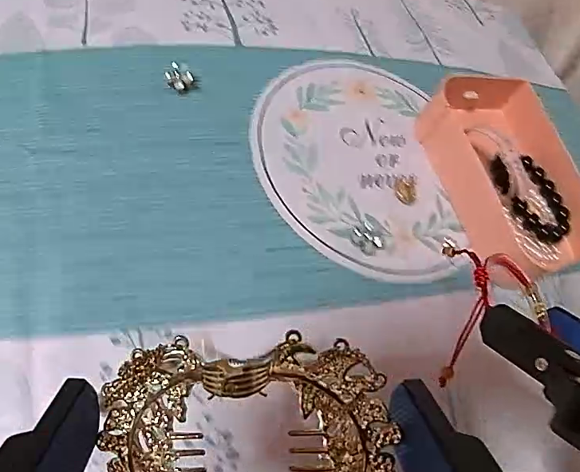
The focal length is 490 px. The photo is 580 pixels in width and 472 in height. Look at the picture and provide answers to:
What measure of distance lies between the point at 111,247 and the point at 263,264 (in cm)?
9.6

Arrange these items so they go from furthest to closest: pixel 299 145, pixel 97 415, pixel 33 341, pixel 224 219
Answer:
1. pixel 299 145
2. pixel 224 219
3. pixel 33 341
4. pixel 97 415

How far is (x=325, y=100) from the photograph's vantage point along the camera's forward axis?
0.39 m

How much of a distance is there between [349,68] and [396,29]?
105mm

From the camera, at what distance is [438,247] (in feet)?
1.17

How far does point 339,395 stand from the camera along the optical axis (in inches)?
4.43

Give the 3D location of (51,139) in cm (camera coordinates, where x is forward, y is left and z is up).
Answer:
(30.5, 16.2, 6.8)

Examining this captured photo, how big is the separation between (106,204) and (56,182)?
3.8 cm

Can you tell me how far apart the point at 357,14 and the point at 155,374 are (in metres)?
0.45

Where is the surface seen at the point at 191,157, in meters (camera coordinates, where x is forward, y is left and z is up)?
(0.329, 0.067, 0.054)

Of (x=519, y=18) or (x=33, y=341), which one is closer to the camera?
(x=33, y=341)

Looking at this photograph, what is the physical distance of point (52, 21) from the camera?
352 mm

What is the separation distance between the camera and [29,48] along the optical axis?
334 millimetres

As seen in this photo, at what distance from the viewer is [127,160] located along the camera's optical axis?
1.031 feet

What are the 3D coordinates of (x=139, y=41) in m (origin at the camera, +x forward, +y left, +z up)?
(0.366, 0.119, 0.161)

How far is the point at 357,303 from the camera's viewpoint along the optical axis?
1.039ft

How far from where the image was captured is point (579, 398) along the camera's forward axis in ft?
0.44

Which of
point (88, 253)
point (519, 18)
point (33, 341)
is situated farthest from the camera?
point (519, 18)

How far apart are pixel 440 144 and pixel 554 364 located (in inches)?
9.85

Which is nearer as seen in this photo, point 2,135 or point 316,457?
point 316,457

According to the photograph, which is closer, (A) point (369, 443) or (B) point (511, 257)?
(A) point (369, 443)

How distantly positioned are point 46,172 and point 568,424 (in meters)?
0.32

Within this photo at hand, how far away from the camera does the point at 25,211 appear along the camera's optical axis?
0.28 meters
